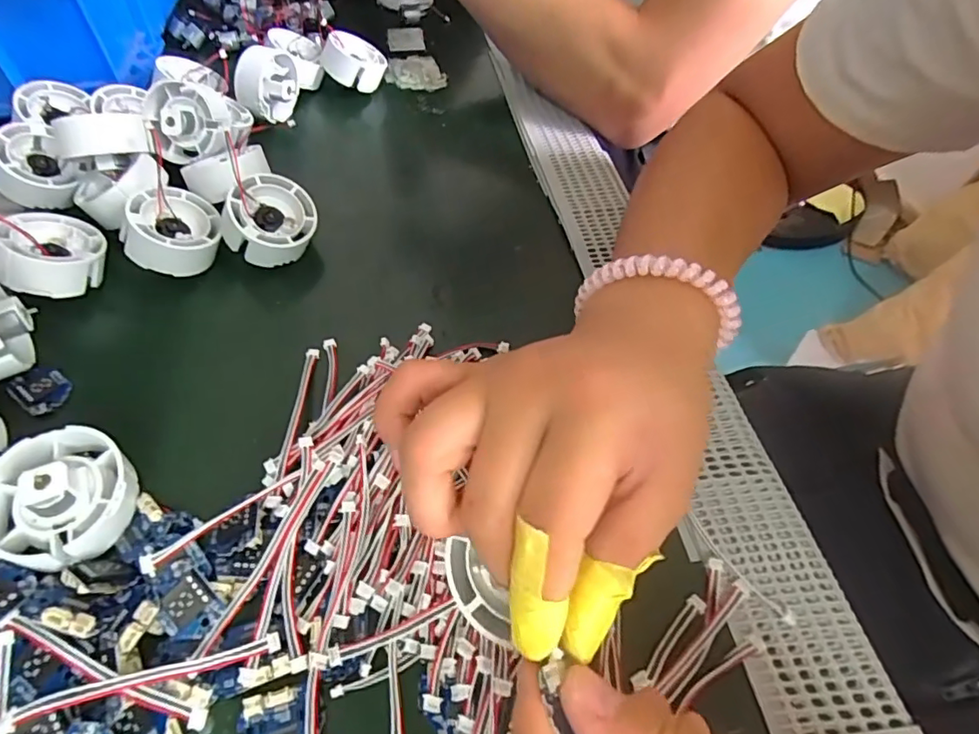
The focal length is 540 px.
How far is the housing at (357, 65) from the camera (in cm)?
46.3
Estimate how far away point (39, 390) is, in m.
0.276
